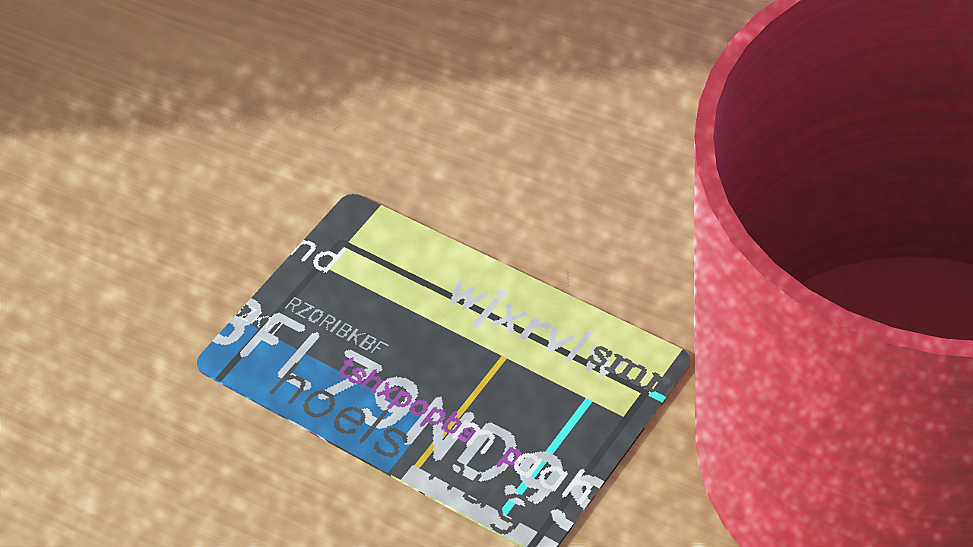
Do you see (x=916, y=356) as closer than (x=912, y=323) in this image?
Yes

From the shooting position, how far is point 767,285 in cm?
30.1

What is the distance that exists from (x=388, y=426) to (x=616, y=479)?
4.6cm

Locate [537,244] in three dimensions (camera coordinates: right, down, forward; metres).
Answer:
(0.011, -0.006, 0.416)

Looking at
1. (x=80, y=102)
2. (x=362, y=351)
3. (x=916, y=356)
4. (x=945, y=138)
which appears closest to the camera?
(x=916, y=356)

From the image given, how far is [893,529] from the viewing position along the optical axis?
0.33m

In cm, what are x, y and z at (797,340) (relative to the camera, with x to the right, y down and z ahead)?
(4.7, 1.0, 30.4)

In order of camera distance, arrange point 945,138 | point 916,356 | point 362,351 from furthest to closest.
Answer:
point 362,351 > point 945,138 > point 916,356

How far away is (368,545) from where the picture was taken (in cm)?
37.4

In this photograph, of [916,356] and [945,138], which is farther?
[945,138]

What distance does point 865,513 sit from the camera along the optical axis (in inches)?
12.89

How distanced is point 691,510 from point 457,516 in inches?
1.73

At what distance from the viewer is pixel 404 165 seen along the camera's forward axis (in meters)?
0.43

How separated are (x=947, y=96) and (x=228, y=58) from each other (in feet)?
0.56

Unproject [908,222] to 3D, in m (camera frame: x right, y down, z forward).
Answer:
(0.083, -0.010, 0.393)

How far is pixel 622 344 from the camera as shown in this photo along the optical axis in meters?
0.40

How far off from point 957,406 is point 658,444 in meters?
0.09

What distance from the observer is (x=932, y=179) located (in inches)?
15.05

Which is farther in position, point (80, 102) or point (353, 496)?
point (80, 102)

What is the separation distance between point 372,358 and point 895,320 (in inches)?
4.08

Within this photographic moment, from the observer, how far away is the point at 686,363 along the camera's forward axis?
0.39m

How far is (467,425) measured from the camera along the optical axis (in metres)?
0.39

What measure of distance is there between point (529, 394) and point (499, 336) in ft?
0.05
